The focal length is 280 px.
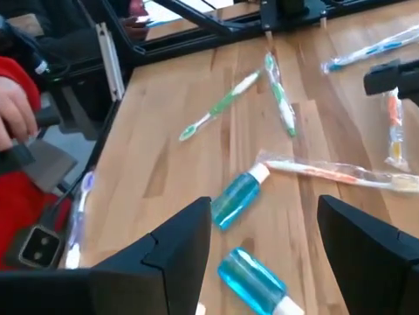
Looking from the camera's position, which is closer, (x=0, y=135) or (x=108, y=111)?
(x=0, y=135)

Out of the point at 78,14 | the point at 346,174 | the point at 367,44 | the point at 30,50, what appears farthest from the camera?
the point at 78,14

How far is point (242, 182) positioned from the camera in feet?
1.120

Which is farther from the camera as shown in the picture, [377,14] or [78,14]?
[78,14]

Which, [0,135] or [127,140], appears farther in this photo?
[127,140]

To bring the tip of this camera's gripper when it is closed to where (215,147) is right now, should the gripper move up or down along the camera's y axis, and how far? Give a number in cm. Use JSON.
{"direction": "up", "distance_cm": 3.3}

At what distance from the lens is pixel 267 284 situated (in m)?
0.262

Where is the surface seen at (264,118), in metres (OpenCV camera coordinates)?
(0.084, -0.059, 0.424)

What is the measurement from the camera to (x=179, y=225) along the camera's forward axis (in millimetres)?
80

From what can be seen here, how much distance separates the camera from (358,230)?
7.2 centimetres

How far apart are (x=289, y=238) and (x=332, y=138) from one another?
150mm

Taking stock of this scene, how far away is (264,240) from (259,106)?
22.0cm

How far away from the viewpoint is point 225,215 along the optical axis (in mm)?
328

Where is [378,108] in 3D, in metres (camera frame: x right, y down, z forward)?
(0.230, -0.066, 0.360)

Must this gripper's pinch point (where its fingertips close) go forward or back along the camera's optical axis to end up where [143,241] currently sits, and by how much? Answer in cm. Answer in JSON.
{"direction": "back", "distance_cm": 3.6}

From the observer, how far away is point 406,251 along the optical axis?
0.059 metres

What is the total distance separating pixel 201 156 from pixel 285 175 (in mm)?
132

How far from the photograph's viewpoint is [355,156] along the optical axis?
32.9 cm

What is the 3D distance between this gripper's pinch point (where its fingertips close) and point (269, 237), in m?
0.216

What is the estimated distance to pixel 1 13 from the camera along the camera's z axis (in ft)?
3.197

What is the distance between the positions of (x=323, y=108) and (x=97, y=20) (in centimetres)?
46.8

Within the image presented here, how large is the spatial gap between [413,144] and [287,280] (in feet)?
0.719

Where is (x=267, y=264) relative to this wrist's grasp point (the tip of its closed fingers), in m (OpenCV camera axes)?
(0.038, 0.093, 0.183)

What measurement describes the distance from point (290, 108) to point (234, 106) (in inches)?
3.80

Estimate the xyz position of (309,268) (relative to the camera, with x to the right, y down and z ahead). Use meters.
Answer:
(0.100, 0.111, 0.273)

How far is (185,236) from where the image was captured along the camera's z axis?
7.3 cm

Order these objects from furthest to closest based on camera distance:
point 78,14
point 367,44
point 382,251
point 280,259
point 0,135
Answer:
point 78,14
point 367,44
point 0,135
point 280,259
point 382,251
